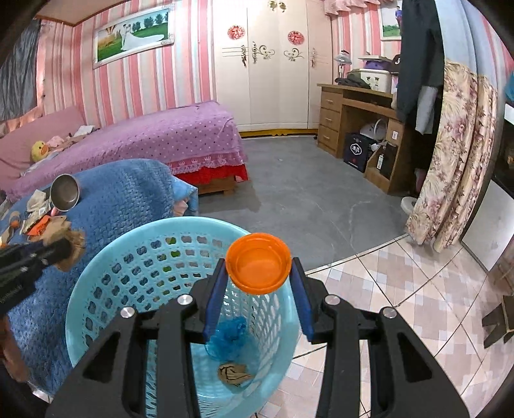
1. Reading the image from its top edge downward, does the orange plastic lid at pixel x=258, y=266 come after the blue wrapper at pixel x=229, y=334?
No
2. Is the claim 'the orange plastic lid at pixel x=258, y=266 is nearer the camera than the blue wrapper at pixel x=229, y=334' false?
No
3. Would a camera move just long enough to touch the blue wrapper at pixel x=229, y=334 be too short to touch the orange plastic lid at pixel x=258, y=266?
No
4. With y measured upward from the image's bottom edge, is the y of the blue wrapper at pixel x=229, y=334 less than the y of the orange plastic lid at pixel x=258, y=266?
Yes
